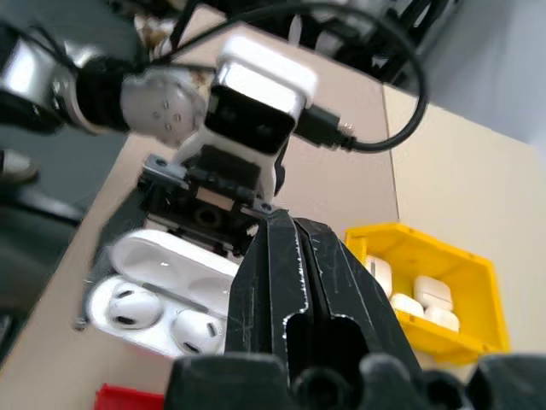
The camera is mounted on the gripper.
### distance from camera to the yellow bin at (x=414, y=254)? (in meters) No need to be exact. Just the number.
0.41

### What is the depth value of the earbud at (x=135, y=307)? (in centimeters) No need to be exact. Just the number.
11

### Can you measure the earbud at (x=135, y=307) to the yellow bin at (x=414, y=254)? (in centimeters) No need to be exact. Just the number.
37

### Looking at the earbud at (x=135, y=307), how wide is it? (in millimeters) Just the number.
17

